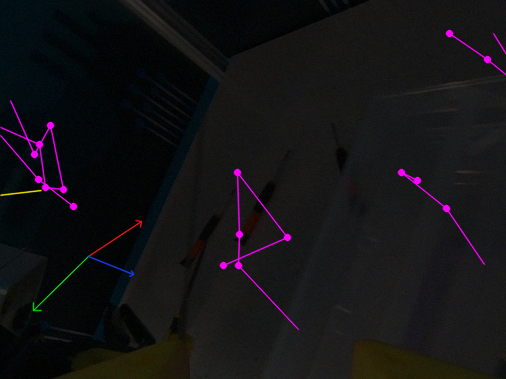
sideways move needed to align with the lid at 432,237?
My estimate is 9.1 cm right.

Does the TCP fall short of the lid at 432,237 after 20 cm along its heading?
No.

